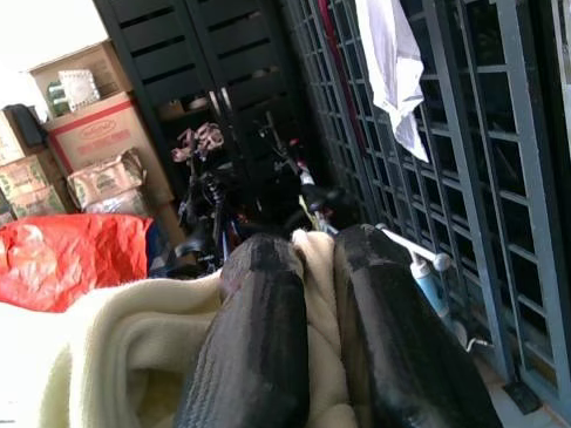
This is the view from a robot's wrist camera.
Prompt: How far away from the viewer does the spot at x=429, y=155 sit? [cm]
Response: 128.4 cm.

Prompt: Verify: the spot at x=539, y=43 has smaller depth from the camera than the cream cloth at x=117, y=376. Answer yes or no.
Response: No.

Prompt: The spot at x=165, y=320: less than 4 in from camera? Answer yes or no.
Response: Yes.

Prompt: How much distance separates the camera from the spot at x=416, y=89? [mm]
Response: 1112 mm.

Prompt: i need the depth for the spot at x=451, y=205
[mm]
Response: 1283 mm.

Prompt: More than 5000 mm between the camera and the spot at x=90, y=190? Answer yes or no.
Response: No.

